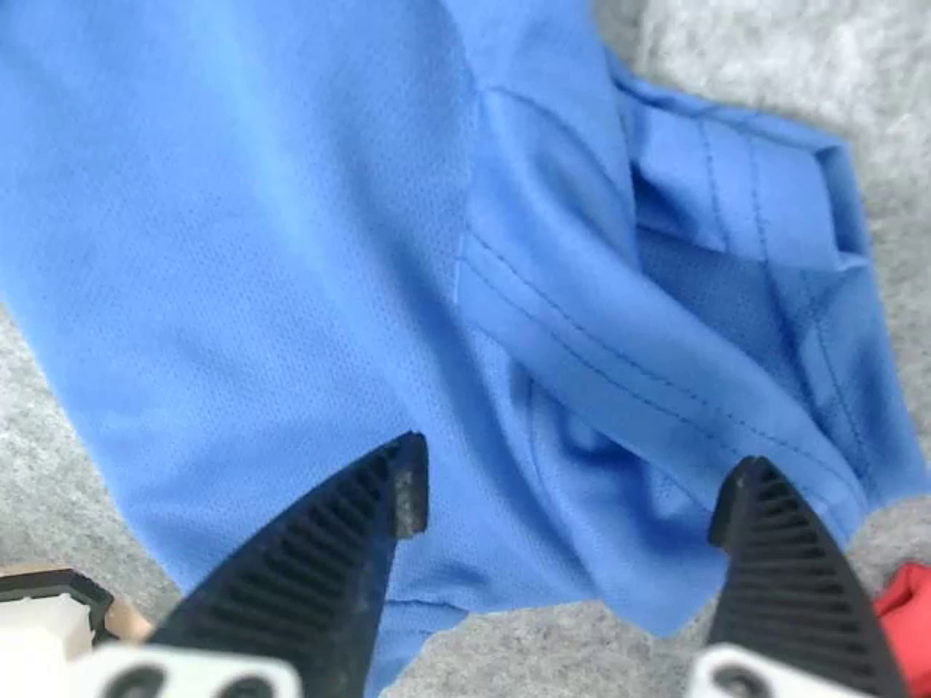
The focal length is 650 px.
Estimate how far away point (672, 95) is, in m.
0.120
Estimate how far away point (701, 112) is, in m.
0.120
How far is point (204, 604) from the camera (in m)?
0.083
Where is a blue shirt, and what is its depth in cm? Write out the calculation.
Pixel: (293, 262)
Edges: (32, 349), (889, 349)
Size in the image = 889 - 32 = 857 px
Physical size ~ 20.3 cm
Distance = focal length * physical size / size in the image = 650 * 20.3 / 857 = 15.4 cm
